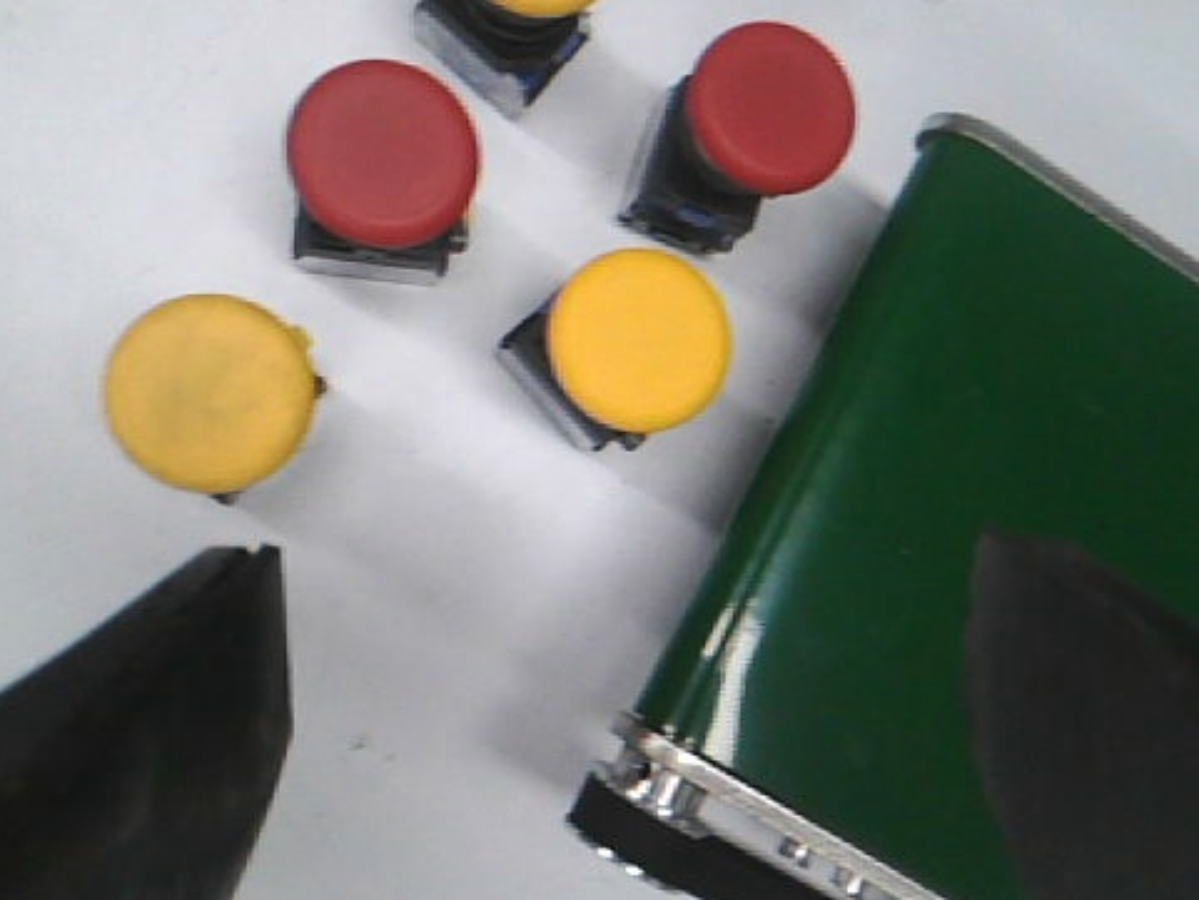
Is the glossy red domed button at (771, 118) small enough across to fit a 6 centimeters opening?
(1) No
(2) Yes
2
